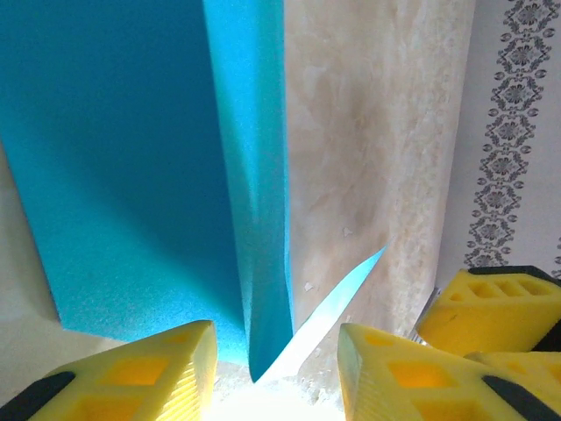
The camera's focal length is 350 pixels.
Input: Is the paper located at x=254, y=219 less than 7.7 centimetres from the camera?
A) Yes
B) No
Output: B
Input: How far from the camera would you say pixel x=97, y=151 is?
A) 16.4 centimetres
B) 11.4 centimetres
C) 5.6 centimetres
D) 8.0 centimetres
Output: D
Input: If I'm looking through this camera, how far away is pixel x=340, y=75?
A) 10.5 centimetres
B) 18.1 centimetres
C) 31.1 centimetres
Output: B
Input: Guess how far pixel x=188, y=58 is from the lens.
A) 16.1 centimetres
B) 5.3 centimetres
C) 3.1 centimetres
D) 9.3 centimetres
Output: D
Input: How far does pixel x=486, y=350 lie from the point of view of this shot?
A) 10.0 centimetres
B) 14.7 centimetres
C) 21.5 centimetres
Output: B
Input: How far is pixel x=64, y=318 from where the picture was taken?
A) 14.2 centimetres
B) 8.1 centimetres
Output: B
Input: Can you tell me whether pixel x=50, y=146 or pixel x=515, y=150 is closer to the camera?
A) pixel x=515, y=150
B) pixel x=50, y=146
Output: B
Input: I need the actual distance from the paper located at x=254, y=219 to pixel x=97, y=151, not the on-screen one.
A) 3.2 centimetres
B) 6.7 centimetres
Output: B
